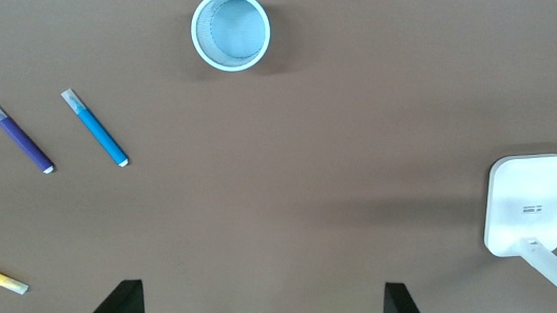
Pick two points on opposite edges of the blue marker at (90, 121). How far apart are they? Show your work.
Real size: about 13.5 cm
Edge pixels: (65, 90), (125, 165)
Apparent size = sqrt((125 - 65)^2 + (165 - 90)^2) = 96 px
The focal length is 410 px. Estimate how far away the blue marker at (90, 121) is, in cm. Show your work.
Distance = focal length * real size / apparent size = 410 * 13.5 / 96 = 57.7 cm
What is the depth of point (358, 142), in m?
0.611
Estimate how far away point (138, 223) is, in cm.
64.9
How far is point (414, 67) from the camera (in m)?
0.578
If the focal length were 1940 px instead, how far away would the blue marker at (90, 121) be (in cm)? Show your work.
Distance = focal length * real size / apparent size = 1940 * 13.5 / 96 = 272.8 cm
